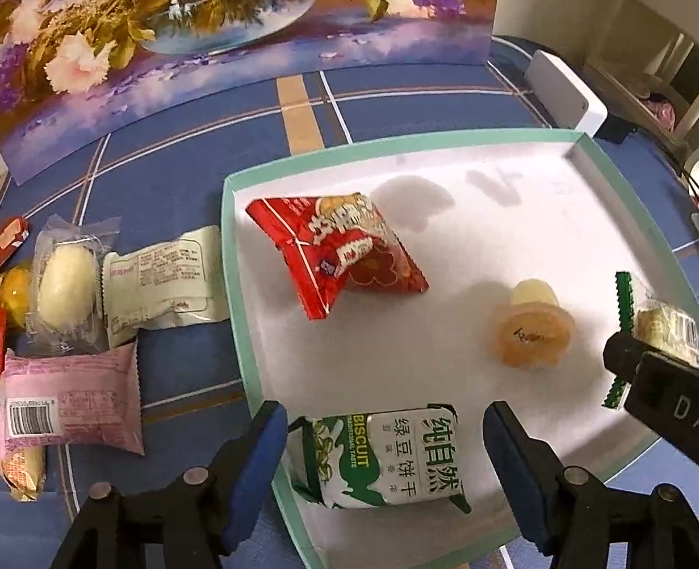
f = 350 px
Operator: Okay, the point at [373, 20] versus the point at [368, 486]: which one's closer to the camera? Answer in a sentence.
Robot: Between the point at [373, 20] and the point at [368, 486], the one that comes first in depth is the point at [368, 486].
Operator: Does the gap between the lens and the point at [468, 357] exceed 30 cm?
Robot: No.
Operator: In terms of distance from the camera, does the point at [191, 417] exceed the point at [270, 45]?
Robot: No.
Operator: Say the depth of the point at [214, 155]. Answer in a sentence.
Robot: In this image, the depth of the point at [214, 155] is roughly 25.6 cm.
